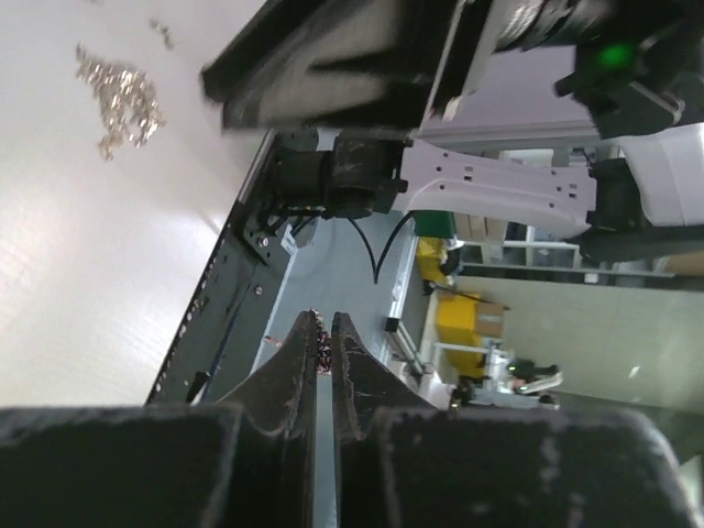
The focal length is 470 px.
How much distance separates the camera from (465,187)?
46.3cm

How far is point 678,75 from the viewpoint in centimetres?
24.9

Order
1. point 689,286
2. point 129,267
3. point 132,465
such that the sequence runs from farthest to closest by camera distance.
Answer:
1. point 689,286
2. point 129,267
3. point 132,465

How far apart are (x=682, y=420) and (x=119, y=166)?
5.73m

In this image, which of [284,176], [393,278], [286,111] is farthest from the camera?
[393,278]

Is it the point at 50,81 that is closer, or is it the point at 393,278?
the point at 50,81

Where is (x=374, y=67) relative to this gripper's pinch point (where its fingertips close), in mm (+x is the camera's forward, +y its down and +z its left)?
(33, -94, -17)

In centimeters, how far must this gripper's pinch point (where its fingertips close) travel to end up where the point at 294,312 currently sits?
45.5

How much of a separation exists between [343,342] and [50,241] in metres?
0.28

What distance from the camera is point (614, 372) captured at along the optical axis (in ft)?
15.29

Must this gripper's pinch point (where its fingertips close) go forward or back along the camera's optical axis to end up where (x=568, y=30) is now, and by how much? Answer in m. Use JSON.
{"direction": "forward", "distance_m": 0.077}

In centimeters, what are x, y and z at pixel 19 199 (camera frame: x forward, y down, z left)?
(28.1, -4.0, 20.6)

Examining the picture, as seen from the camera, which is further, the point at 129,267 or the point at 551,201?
the point at 551,201

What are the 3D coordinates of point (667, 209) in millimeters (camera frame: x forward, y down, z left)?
(404, -45, -262)

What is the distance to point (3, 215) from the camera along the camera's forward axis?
0.896 feet

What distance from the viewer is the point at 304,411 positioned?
0.07 metres

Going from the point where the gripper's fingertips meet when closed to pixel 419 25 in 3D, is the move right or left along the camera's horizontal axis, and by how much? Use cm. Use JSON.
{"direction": "right", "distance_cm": 3.4}

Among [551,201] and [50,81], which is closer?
[50,81]

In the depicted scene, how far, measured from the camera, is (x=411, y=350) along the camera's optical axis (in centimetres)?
101.4

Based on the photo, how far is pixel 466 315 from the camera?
14.666 ft

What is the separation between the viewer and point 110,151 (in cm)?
33.9

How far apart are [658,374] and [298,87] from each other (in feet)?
17.55

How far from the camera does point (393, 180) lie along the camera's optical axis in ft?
1.51

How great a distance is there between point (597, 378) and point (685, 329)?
0.93 metres

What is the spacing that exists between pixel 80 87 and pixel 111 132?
36 mm

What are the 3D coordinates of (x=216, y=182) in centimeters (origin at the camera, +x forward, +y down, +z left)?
(45.2, -7.9, 13.2)

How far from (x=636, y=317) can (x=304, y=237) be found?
14.648 ft
